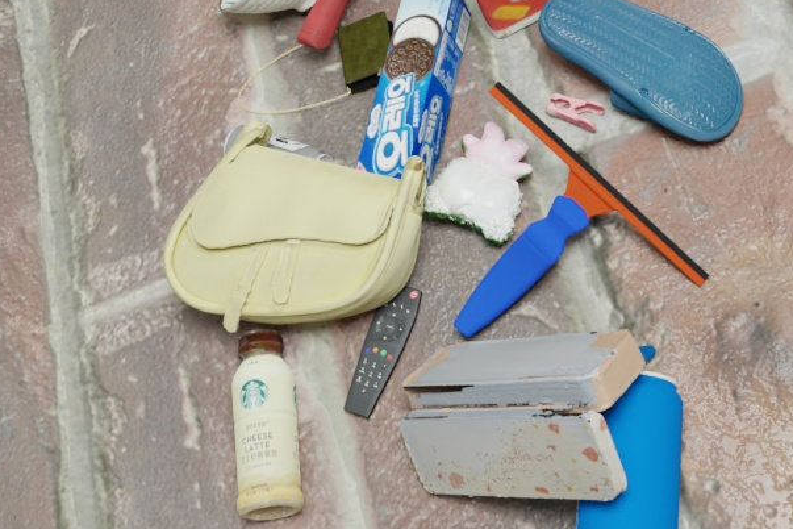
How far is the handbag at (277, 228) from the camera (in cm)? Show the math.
Opposite edges: (171, 228), (422, 226)
True size across the line of sight: about 22.7 cm
Apparent size = sqrt((422 - 171)^2 + (228 - 226)^2) = 251 px
Focal length: about 1210 px
Distance = focal length * true size / apparent size = 1210 * 22.7 / 251 = 109.4 cm
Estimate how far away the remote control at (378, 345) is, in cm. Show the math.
Opposite edges: (409, 287), (355, 416)
True size across the line of sight: about 12.7 cm
Apparent size = sqrt((409 - 355)^2 + (416 - 287)^2) = 140 px
Distance = focal length * true size / apparent size = 1210 * 12.7 / 140 = 109.8 cm
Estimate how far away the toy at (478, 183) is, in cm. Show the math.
Opposite edges: (495, 122), (451, 221)
True size across the line of sight: about 10.0 cm
Apparent size = sqrt((495 - 451)^2 + (221 - 122)^2) = 108 px
Distance = focal length * true size / apparent size = 1210 * 10.0 / 108 = 112.0 cm
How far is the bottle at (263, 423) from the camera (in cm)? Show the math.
Opposite edges: (261, 327), (271, 520)
True size across the line of sight: about 17.1 cm
Apparent size = sqrt((271 - 261)^2 + (520 - 327)^2) = 193 px
Distance = focal length * true size / apparent size = 1210 * 17.1 / 193 = 107.2 cm
